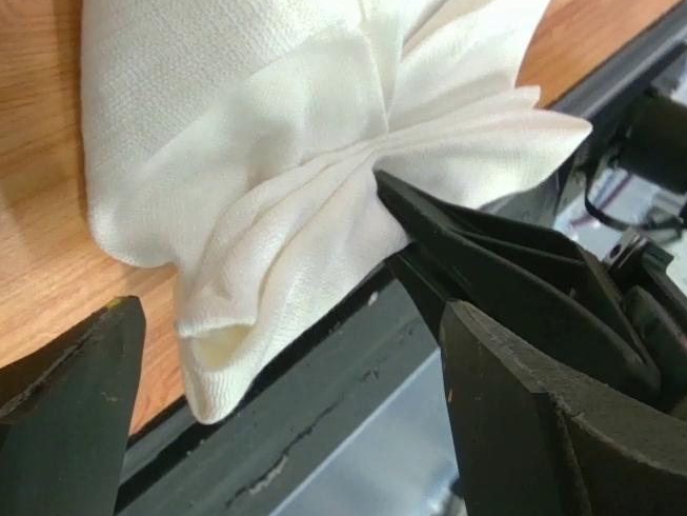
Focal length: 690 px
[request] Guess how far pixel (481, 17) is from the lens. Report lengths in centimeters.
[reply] 25.3 cm
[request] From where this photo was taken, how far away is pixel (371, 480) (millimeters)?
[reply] 528 mm
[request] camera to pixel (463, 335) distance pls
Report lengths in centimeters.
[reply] 13.1 cm
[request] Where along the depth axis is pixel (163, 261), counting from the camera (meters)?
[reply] 0.193 m
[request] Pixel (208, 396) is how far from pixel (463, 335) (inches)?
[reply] 3.2 in
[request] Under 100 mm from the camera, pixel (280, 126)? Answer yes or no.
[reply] No
